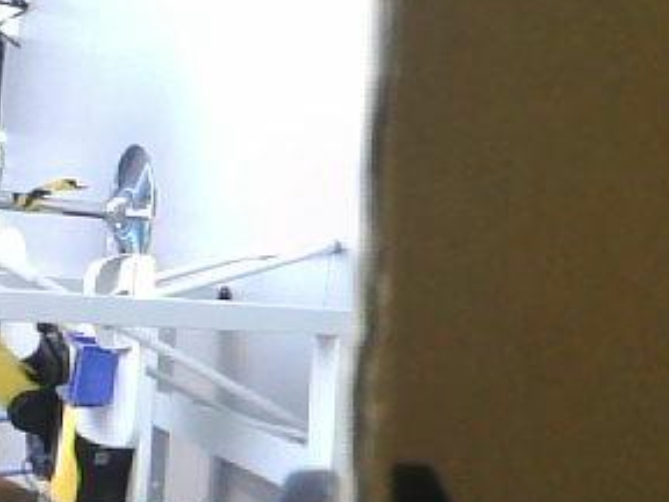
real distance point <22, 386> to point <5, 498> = 1.4 ft.
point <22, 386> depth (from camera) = 14.3 ft.
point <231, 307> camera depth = 6.3 ft.
